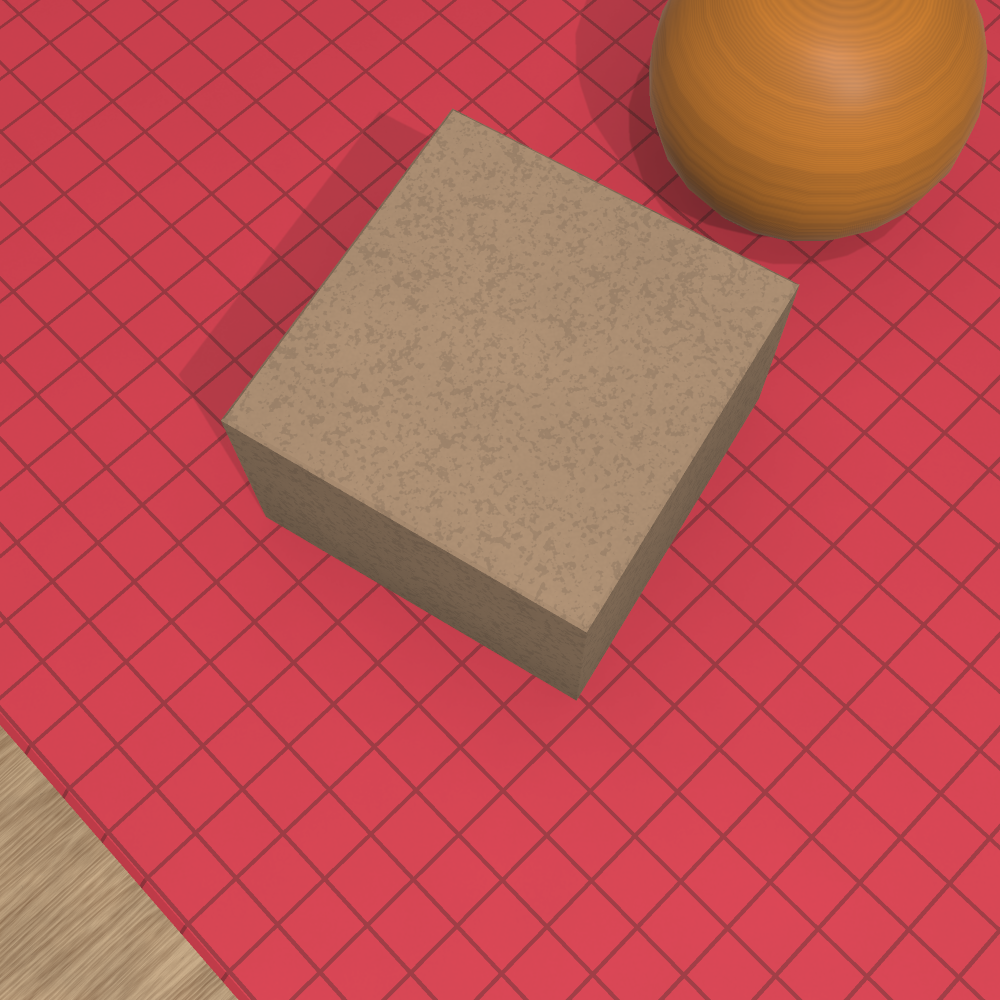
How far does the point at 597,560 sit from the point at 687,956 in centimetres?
9.7

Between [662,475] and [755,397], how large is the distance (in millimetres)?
70

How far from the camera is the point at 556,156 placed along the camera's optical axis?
0.401m

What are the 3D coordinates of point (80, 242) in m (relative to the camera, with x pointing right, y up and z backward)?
(-0.113, 0.069, -0.393)

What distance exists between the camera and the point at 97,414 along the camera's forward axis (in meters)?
0.375

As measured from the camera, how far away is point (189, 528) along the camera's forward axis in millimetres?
363

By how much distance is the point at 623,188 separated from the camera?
0.397 meters

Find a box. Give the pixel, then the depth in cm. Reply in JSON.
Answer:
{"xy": [510, 397], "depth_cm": 30.9}

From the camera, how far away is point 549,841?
13.16 inches

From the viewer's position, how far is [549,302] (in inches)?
12.48

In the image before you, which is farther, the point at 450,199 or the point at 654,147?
the point at 654,147

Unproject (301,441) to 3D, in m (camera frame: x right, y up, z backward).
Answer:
(-0.042, 0.012, -0.306)

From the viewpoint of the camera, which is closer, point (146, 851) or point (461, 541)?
point (461, 541)

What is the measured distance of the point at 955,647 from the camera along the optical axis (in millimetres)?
349

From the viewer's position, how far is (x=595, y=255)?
0.321m

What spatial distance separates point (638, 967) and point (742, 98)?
0.198 meters

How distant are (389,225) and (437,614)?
93 mm
